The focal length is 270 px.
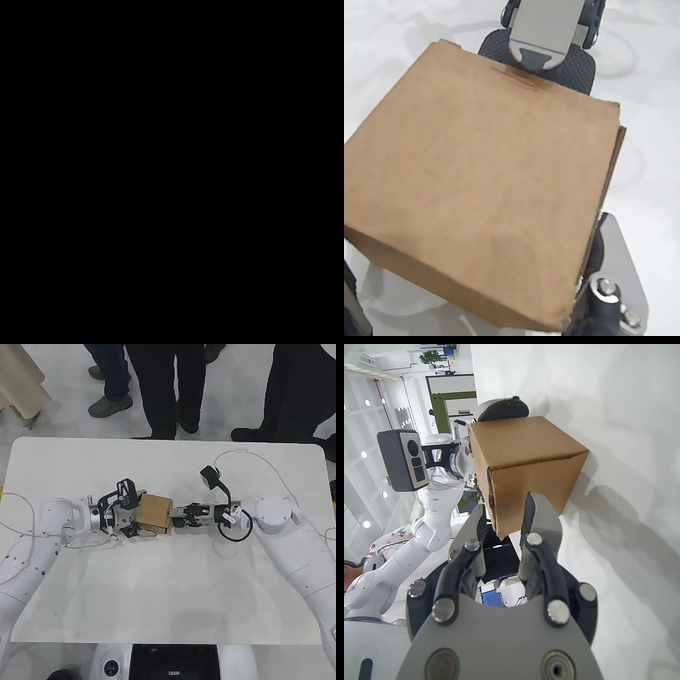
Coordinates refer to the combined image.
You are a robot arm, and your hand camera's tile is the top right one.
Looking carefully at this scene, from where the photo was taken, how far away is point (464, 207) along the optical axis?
7.7cm

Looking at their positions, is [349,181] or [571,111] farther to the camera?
[571,111]

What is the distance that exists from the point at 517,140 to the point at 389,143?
4.4 centimetres

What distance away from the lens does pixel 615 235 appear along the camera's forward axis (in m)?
0.11

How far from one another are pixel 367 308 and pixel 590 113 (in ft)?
0.45

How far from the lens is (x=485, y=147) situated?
91mm

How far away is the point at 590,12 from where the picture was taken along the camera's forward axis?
144 mm

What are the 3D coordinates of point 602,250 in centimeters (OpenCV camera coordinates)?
(3.4, 3.1, 10.1)

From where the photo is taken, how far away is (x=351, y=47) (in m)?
0.21

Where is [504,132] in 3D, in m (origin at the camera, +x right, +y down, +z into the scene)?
(-0.003, -0.013, 0.097)

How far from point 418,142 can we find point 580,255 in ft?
0.20

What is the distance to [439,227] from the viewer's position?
7.1 cm

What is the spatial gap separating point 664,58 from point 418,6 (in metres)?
0.24

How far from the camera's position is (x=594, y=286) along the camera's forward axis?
0.275 feet

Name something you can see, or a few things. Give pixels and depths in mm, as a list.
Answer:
- carton (470,194): 80 mm

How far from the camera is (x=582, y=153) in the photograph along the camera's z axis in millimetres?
101

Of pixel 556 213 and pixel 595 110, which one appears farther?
pixel 595 110

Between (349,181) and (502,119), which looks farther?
(502,119)
